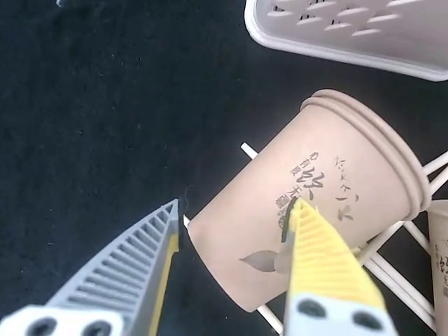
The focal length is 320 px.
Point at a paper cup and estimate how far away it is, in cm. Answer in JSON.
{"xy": [333, 157], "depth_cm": 13.2}
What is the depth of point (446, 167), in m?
0.201
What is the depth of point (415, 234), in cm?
19.6
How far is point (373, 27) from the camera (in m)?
0.161
